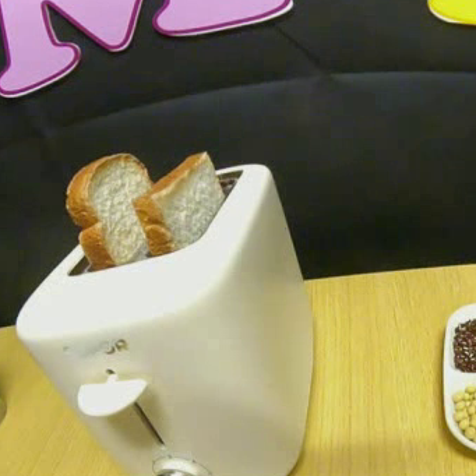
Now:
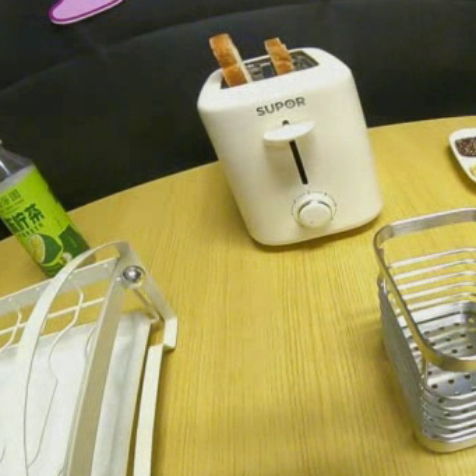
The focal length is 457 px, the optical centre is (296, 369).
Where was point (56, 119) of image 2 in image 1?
[13, 212]
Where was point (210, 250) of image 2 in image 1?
[93, 461]
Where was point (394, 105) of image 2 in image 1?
[401, 234]
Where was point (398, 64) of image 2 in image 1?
[417, 172]
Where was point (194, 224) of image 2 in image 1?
hidden
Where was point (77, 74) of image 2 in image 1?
[30, 165]
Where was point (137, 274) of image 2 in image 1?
out of view
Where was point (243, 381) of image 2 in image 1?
out of view
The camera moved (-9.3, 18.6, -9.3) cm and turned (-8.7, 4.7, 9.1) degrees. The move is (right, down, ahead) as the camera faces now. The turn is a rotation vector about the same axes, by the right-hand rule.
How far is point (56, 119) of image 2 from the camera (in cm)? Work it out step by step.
Match in image 1: (13, 212)
Lens distortion: too large to triangulate
Estimated depth ~ 50.0 cm
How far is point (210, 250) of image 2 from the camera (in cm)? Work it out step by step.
Match in image 1: (93, 461)
Lens distortion: too large to triangulate
Estimated depth ~ 41.9 cm
